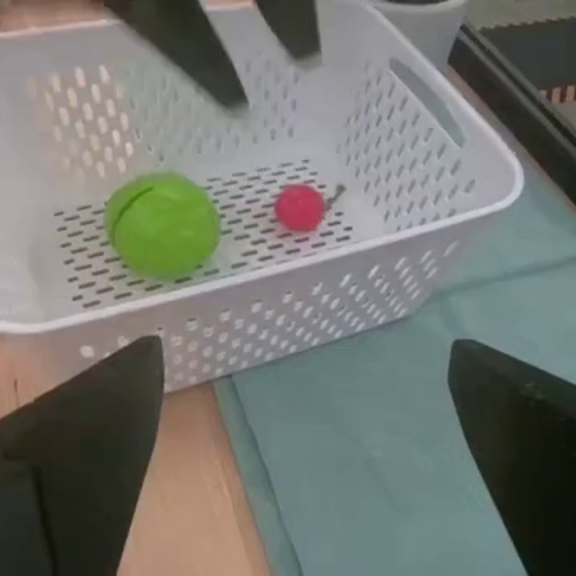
With the gripper opened to 10 cm, will the green ball at [159, 210] fit between the fingers?

yes

With the gripper opened to 5 cm, will the red fruit at [298, 202] fit between the fingers?

yes

Farther one, the red fruit at [298, 202] or the green ball at [159, 210]?

I think the red fruit.

Q: distance between the red fruit at [298, 202] and the green ball at [159, 210] (cm)?

Roughly 7.4 cm.

